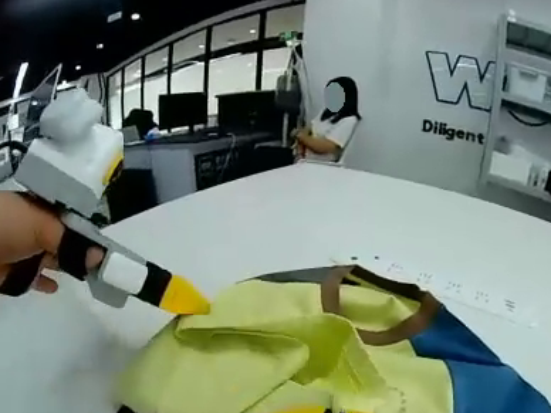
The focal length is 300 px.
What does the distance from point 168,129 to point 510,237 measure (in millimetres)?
2783

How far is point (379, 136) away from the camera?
2.492 m

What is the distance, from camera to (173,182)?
7.308 feet

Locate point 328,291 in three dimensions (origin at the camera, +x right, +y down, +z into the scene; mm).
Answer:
(53, 85, 287)

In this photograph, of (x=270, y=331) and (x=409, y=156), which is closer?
(x=270, y=331)

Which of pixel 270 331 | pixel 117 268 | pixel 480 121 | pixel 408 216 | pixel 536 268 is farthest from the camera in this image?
pixel 480 121

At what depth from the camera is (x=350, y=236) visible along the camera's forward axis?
0.481 metres

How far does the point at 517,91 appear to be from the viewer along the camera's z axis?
4.321 ft

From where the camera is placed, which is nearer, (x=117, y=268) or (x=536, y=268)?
(x=117, y=268)

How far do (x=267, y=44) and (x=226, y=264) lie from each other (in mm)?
3674

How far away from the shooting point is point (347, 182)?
2.771 feet

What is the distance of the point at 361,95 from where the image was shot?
2367mm

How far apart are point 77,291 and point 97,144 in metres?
0.285

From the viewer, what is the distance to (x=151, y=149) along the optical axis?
2295 mm

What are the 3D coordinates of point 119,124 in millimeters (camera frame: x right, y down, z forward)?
(-3269, -1865, 5556)

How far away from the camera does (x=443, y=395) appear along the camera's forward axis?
0.501 ft

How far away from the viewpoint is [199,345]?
0.198 metres

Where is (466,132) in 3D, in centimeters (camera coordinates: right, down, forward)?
(148.4, -68.3, 203.4)

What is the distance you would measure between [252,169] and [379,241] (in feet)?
6.357

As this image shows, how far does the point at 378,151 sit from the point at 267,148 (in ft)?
3.254

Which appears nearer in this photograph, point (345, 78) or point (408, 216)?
point (408, 216)

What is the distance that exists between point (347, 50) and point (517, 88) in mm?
1386

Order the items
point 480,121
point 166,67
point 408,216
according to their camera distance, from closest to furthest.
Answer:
point 408,216 → point 480,121 → point 166,67
